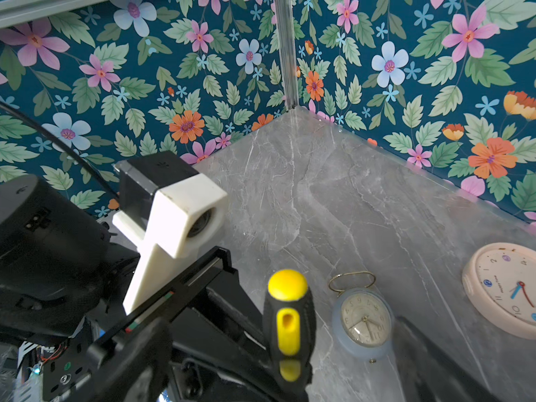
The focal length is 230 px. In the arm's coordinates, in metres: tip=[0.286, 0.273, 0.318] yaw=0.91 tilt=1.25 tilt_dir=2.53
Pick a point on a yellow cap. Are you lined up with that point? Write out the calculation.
Yellow cap: at (287, 283)
Going straight down, the gripper lands at: (274, 328)
Error right in the picture ≈ 0.008 m
Error up in the picture ≈ 0.010 m
Picture right, in the arm's axes = (cos(yaw), sin(yaw)) = (cos(0.91), sin(0.91)) = (0.614, 0.790)
Picture up, in the arm's axes = (-sin(yaw), cos(yaw)) = (-0.790, 0.614)
Move = error right × picture right + error up × picture up = 0.008 × (0.614, 0.790) + 0.010 × (-0.790, 0.614) = (-0.003, 0.012) m
Target = tip + move = (0.286, 0.273) + (-0.003, 0.012) = (0.283, 0.285) m
Length of the move = √((-0.003)² + 0.012²) = 0.012 m
Lined up (within 0.02 m)? 0.012 < 0.02, so yes
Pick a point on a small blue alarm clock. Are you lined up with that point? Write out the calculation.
Small blue alarm clock: at (362, 316)
Going straight down, the gripper lands at: (274, 328)
Error right in the picture ≈ 0.088 m
Error up in the picture ≈ 0.084 m
Picture right, in the arm's axes = (cos(yaw), sin(yaw)) = (cos(0.91), sin(0.91)) = (0.614, 0.790)
Picture up, in the arm's axes = (-sin(yaw), cos(yaw)) = (-0.790, 0.614)
Move = error right × picture right + error up × picture up = 0.088 × (0.614, 0.790) + 0.084 × (-0.790, 0.614) = (-0.012, 0.121) m
Target = tip + move = (0.286, 0.273) + (-0.012, 0.121) = (0.274, 0.394) m
Length of the move = √((-0.012)² + 0.121²) = 0.122 m
Lined up (within 0.02 m)? 0.122 ≥ 0.02, so no
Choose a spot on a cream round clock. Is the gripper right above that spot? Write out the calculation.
Cream round clock: at (521, 290)
Going straight down, the gripper lands at: (274, 328)
Error right in the picture ≈ 0.316 m
Error up in the picture ≈ 0.107 m
Picture right, in the arm's axes = (cos(yaw), sin(yaw)) = (cos(0.91), sin(0.91)) = (0.614, 0.790)
Picture up, in the arm's axes = (-sin(yaw), cos(yaw)) = (-0.790, 0.614)
Move = error right × picture right + error up × picture up = 0.316 × (0.614, 0.790) + 0.107 × (-0.790, 0.614) = (0.109, 0.315) m
Target = tip + move = (0.286, 0.273) + (0.109, 0.315) = (0.395, 0.588) m
Length of the move = √(0.109² + 0.315²) = 0.333 m
Lined up (within 0.02 m)? 0.333 ≥ 0.02, so no
